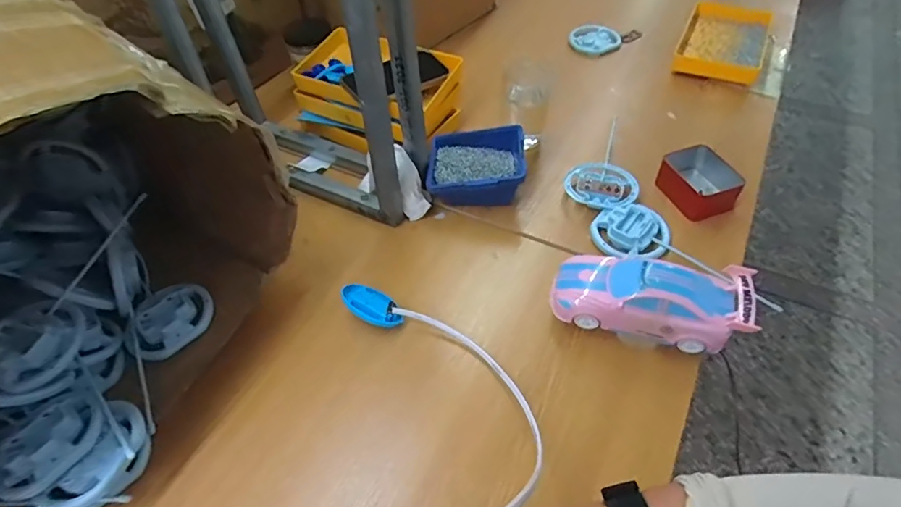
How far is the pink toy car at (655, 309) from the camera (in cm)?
55.0
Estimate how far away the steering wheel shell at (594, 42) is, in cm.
93.5
